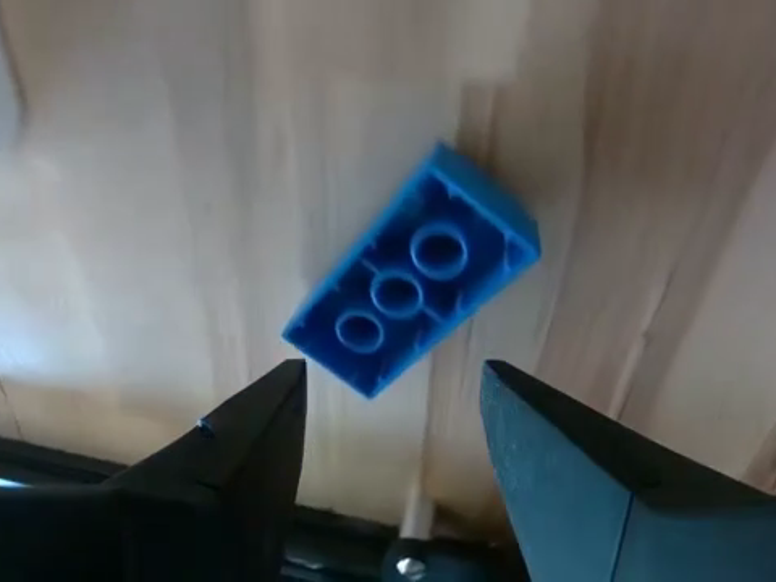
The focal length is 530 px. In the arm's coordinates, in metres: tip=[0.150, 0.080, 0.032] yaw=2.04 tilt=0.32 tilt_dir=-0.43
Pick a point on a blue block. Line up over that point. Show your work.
Blue block: pixel (450, 243)
Where the gripper would land: (422, 315)
Gap right in the picture ≈ 0.005 m
Gap up in the picture ≈ 0.020 m
Picture right, in the arm's axes = (cos(yaw), sin(yaw)) = (cos(2.04), sin(2.04)) = (-0.452, 0.892)
Picture up, in the arm's axes = (-sin(yaw), cos(yaw)) = (-0.892, -0.452)
Move = gap right × picture right + gap up × picture up = 0.005 × (-0.452, 0.892) + 0.020 × (-0.892, -0.452) = (-0.020, -0.005) m
New position = tip + move = (0.150, 0.080) + (-0.020, -0.005) = (0.130, 0.075) m
Length of the move = √((-0.020)² + (-0.005)²) = 0.021 m
Lined up already (within 0.02 m)? 0.021 ≥ 0.02, so no
